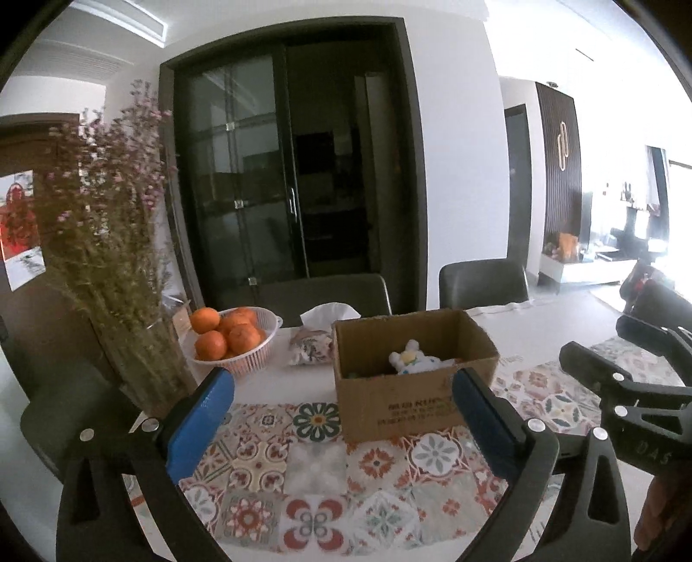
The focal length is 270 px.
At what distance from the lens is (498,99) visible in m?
1.111

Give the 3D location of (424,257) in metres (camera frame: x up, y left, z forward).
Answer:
(0.221, -0.487, 1.526)

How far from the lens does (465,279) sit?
79.0cm

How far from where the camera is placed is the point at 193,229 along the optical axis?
1520 mm

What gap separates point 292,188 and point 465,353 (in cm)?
134.2

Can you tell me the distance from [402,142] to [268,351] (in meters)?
1.498

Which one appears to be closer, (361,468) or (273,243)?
(361,468)

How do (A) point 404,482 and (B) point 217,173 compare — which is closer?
(A) point 404,482

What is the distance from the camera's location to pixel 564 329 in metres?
0.560

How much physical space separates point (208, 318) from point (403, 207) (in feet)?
4.600

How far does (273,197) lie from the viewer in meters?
1.472

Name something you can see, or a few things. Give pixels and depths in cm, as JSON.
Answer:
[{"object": "open-topped cardboard box", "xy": [402, 402], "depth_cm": 34.0}, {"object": "small white plush toy", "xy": [411, 361], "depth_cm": 42.3}]

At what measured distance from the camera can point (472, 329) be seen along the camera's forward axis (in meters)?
0.407

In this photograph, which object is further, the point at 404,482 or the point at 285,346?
the point at 285,346

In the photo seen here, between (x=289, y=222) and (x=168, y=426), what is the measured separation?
5.131 feet

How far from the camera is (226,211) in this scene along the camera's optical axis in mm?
1498

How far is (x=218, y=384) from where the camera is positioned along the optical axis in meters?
0.098

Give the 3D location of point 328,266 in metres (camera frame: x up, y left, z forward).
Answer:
(0.186, 0.092, 1.769)
